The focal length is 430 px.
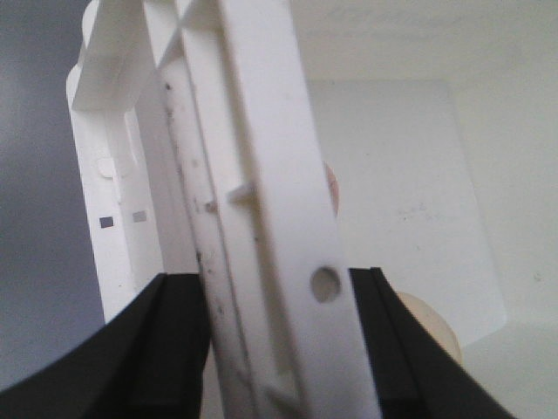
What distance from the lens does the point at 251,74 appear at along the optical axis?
71mm

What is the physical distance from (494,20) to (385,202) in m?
0.16

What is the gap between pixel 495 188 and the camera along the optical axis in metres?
0.40

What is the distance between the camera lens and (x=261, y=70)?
0.07m

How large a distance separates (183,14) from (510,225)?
394 mm

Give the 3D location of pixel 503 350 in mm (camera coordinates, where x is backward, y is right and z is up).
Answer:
(-371, 201, -137)

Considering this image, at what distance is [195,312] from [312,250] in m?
0.04

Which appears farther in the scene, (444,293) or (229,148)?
(444,293)

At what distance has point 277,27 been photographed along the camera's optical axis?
7.4 cm

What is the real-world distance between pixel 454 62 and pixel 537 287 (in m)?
0.21

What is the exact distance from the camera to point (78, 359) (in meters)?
0.07

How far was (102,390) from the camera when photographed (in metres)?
0.06

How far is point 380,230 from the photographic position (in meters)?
0.37

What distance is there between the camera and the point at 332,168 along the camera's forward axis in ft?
1.19

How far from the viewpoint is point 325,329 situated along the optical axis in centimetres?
6.5

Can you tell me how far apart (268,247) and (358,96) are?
322 millimetres

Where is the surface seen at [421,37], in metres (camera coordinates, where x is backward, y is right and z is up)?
(-0.327, 0.115, 0.115)

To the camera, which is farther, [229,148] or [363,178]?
[363,178]

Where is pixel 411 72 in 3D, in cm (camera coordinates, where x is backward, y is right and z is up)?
(-37.6, 12.3, 10.2)

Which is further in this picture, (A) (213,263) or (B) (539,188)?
(B) (539,188)
